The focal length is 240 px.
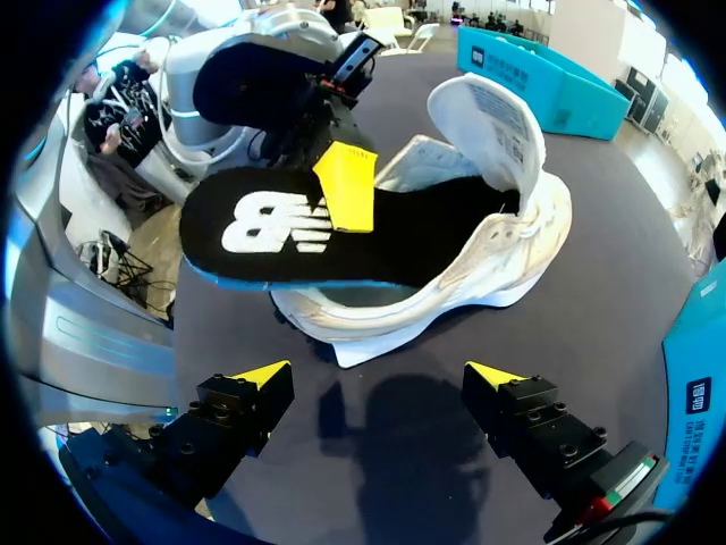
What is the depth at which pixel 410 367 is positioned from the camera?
18.8 centimetres

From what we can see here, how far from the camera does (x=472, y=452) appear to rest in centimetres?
15.1

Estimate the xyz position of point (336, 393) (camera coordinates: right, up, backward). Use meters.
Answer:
(-0.036, -0.097, -0.185)

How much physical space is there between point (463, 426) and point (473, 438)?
16 millimetres

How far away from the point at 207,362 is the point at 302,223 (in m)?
0.23

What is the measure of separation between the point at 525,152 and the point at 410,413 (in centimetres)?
19.3

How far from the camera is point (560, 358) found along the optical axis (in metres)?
0.17

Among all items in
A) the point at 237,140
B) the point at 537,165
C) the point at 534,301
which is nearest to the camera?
the point at 537,165

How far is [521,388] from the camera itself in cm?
6.7

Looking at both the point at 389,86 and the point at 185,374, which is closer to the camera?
the point at 185,374

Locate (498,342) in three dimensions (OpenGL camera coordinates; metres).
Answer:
(0.105, -0.055, -0.186)

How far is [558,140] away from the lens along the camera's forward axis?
0.29 m

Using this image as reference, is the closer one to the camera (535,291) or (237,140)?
(535,291)

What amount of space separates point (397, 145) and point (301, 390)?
0.32m

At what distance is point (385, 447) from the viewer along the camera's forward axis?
0.16m

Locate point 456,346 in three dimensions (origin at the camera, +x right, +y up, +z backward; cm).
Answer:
(6.6, -5.7, -19.0)

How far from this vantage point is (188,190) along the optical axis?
1099 millimetres

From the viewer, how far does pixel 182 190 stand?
3.388 ft

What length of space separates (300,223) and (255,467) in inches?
9.29

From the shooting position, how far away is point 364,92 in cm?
39.2

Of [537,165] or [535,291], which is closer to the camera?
[537,165]

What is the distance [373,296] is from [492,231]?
0.07 meters

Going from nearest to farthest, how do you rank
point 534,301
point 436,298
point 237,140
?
point 436,298
point 534,301
point 237,140
